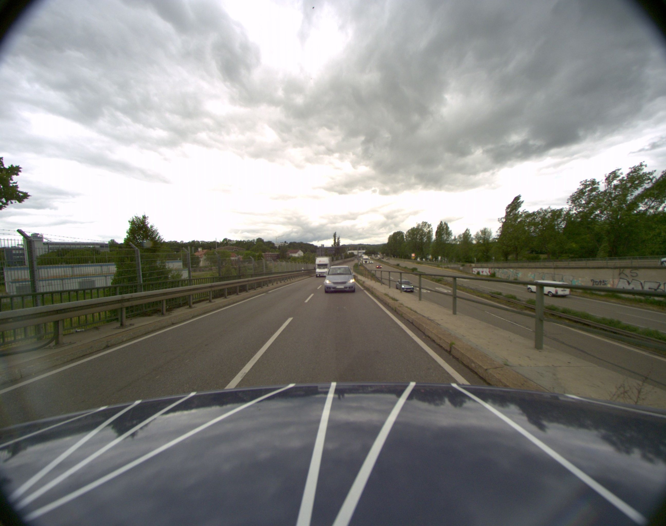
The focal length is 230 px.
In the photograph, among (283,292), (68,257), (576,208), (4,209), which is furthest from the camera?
(576,208)

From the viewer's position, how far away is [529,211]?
55588 mm

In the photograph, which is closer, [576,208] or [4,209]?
[4,209]

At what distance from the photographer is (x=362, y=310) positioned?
28.3 ft

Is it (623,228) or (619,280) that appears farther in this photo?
(623,228)

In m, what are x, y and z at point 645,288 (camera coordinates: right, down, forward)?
(34.80, 2.55, 26.12)

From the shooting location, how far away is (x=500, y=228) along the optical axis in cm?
6106

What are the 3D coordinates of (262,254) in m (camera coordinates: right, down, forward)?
(-8.14, -1.29, 26.68)

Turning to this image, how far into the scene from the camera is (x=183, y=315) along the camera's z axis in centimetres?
790

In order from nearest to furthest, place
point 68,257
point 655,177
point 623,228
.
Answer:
point 68,257 → point 655,177 → point 623,228

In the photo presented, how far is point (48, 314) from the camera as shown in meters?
4.91

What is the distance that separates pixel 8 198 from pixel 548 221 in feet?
209

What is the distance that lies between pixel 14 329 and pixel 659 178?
222 ft

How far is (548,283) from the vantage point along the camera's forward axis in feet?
104

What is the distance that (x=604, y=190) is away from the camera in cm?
4773

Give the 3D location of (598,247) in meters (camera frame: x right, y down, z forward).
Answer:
(50.88, -3.49, 45.03)

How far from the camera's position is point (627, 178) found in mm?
38117

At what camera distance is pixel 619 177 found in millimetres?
41579

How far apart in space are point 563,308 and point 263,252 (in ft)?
96.8

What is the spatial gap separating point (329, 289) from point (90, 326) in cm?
935

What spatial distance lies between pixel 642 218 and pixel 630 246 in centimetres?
651

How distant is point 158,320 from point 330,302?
6256 mm

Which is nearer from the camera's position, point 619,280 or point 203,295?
point 203,295
